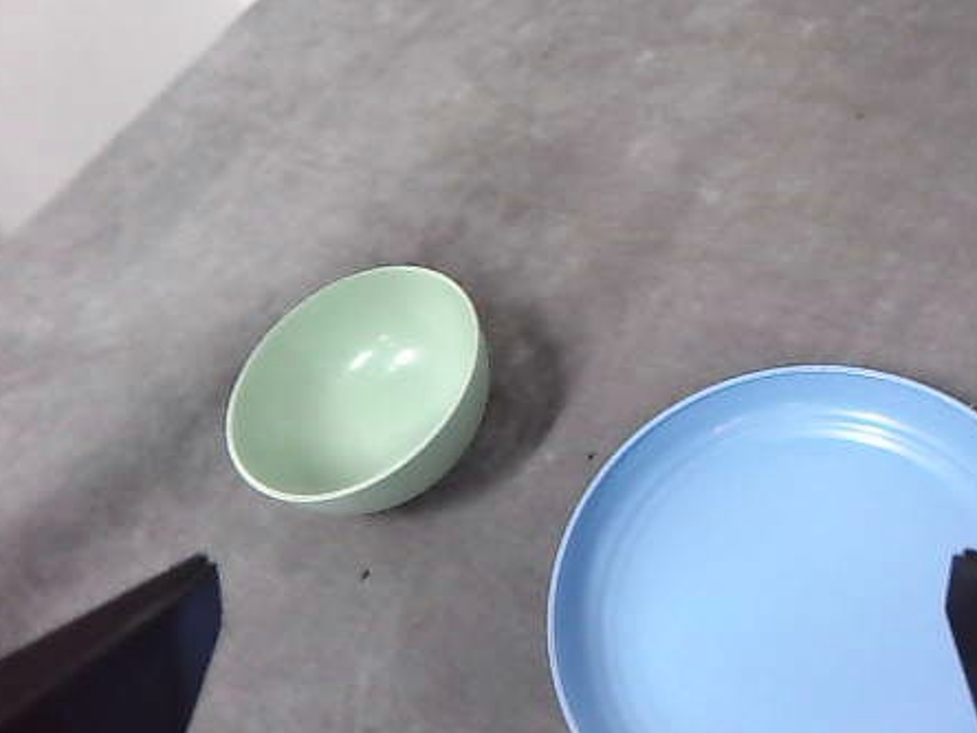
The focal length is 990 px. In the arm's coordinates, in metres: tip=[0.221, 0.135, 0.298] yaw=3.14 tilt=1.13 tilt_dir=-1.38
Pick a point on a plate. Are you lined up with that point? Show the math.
Plate: at (817, 615)
Going straight down, the gripper lands: below the picture
Gap right in the picture ~ -0.006 m
Gap up in the picture ~ 0.122 m
Picture right, in the arm's axes = (cos(yaw), sin(yaw)) = (cos(3.14), sin(3.14)) = (-1.000, 0.002)
Picture up, in the arm's axes = (-sin(yaw), cos(yaw)) = (-0.002, -1.000)
Move = gap right * picture right + gap up * picture up = -0.006 * (-1.000, 0.002) + 0.122 * (-0.002, -1.000) = (0.006, -0.122) m
New position = tip + move = (0.221, 0.135) + (0.006, -0.122) = (0.227, 0.013) m
Distance to move = sqrt(0.006**2 + (-0.122)**2) = 0.122 m
Lined up (within 0.02 m)? 0.122 >= 0.02, so no
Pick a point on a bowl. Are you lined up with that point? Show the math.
Bowl: at (357, 390)
Going straight down, the gripper lands: below the picture
Gap right in the picture ~ -0.228 m
Gap up in the picture ~ 0.280 m
Picture right, in the arm's axes = (cos(yaw), sin(yaw)) = (cos(3.14), sin(3.14)) = (-1.000, 0.002)
Picture up, in the arm's axes = (-sin(yaw), cos(yaw)) = (-0.002, -1.000)
Move = gap right * picture right + gap up * picture up = -0.228 * (-1.000, 0.002) + 0.280 * (-0.002, -1.000) = (0.227, -0.280) m
New position = tip + move = (0.221, 0.135) + (0.227, -0.280) = (0.448, -0.145) m
Distance to move = sqrt(0.227**2 + (-0.280)**2) = 0.360 m
Lined up (within 0.02 m)? 0.360 >= 0.02, so no
